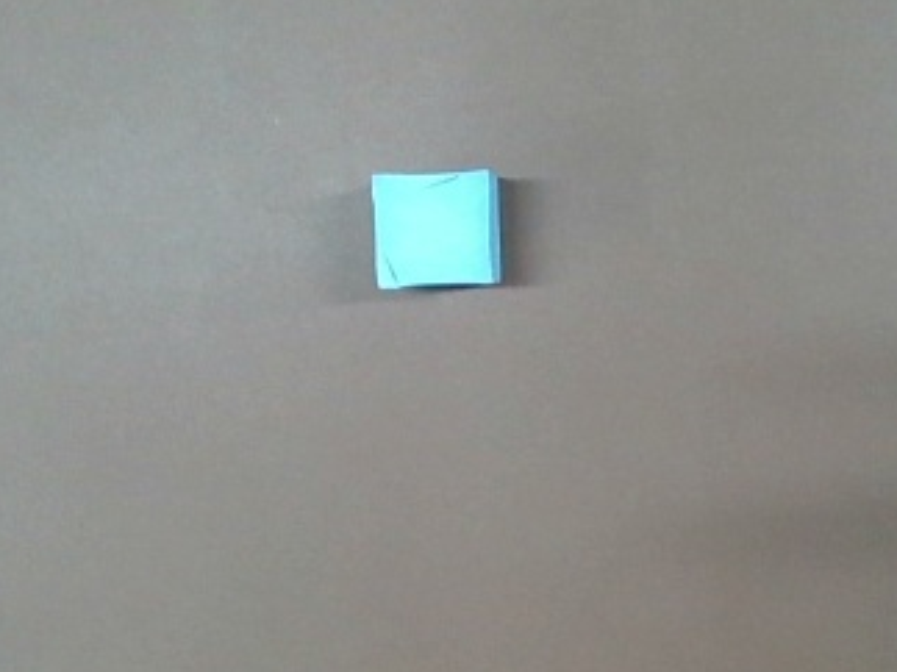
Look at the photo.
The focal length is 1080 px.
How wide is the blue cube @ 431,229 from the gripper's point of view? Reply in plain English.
6.7 cm wide.

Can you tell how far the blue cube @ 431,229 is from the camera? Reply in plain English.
Its depth is about 56.4 cm.

